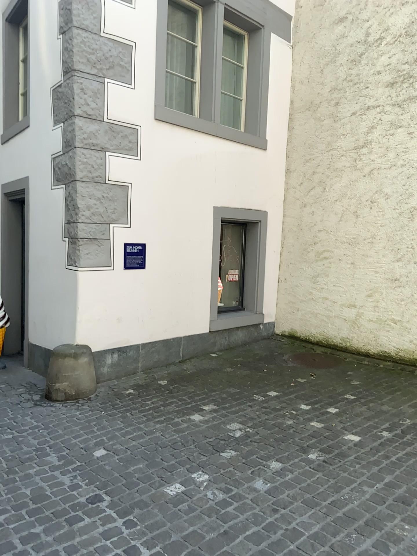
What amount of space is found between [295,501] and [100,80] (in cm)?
399

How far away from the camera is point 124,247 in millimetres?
4820

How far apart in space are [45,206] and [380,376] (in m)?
3.97

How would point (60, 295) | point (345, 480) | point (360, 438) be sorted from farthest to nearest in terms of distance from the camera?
point (60, 295) > point (360, 438) > point (345, 480)

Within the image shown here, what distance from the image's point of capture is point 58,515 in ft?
8.09

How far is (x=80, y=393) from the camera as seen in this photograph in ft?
14.1

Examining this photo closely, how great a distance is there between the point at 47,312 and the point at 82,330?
0.67 m

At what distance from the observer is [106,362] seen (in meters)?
5.00

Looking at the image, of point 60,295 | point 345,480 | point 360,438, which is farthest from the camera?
point 60,295

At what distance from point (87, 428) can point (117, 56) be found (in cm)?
351

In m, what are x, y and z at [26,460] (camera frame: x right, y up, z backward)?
(-1.23, -1.23, -3.11)

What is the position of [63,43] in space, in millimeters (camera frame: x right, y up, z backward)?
(-1343, 2136, -4262)

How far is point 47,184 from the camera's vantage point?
15.9ft

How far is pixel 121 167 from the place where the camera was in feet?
15.6

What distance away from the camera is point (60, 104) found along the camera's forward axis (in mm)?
4387

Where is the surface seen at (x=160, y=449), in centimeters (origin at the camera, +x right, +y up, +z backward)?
(-33, -119, -319)

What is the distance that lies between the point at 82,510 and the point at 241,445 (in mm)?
1163

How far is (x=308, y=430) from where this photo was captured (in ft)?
11.4

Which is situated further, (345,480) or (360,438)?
(360,438)

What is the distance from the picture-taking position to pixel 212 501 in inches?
100.0

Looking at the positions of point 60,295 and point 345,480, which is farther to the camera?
point 60,295

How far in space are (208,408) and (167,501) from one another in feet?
4.64
